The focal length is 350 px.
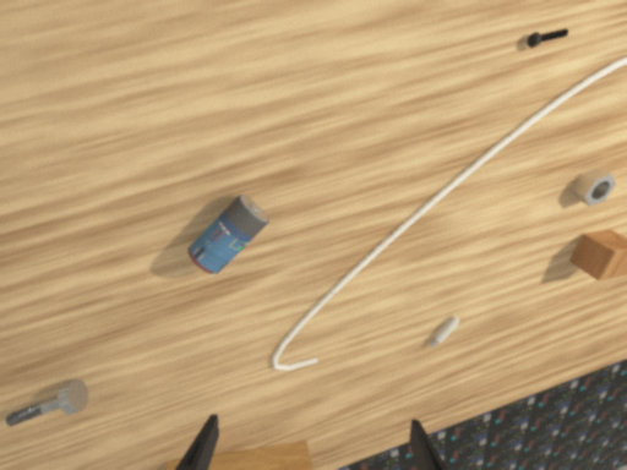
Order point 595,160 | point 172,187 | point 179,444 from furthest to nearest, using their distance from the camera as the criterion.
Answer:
point 179,444 > point 595,160 > point 172,187

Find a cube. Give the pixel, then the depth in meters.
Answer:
(601,255), 0.318 meters

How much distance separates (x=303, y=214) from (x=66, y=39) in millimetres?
159

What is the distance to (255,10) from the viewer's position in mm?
180

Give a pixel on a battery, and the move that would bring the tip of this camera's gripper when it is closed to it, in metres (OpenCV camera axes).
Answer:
(228, 235), offset (-0.053, -0.074, 0.079)

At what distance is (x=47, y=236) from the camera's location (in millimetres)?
213

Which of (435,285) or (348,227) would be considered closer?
(348,227)

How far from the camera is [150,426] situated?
1.064ft

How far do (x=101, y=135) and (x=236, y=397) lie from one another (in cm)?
25.7

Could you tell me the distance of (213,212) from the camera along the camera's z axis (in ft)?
0.758

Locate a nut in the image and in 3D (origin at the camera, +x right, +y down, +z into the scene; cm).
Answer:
(589, 182), at (22.8, -4.3, 28.8)

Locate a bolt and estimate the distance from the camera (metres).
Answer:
[66,400], 0.256 metres

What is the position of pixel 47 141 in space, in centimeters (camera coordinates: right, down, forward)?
(-14.3, -5.0, 18.7)

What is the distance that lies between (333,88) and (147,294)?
190mm

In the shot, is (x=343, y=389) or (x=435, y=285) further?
(x=343, y=389)

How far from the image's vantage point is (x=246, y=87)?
19.8cm

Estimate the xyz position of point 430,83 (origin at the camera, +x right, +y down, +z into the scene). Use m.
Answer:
(0.075, -0.097, 0.223)

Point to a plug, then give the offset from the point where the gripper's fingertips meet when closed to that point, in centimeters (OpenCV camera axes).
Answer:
(445, 331), offset (13.1, 2.1, 21.2)

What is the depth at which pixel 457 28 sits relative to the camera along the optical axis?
20.9 cm

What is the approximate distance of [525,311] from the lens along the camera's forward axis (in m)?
0.379

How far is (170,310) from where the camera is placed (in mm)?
263

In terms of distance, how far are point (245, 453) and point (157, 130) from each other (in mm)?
347
